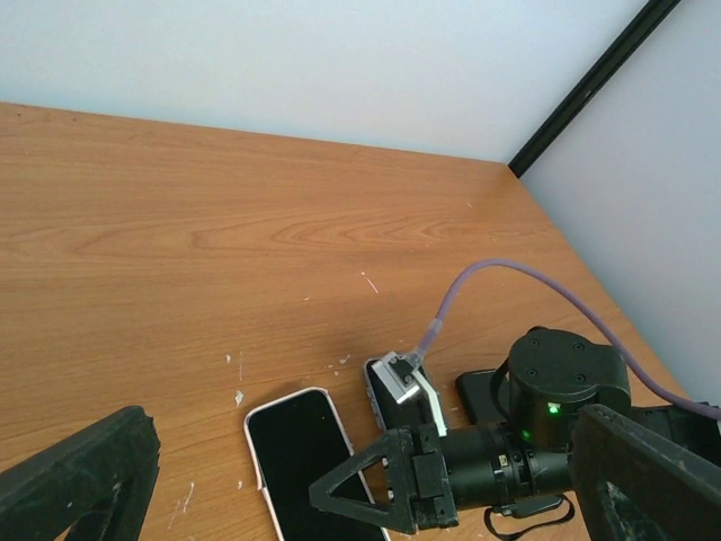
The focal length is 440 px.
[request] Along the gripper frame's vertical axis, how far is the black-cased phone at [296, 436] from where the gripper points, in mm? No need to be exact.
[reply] You'd move 214 millimetres down.
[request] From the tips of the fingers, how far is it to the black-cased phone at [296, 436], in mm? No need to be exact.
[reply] It's 305 millimetres.
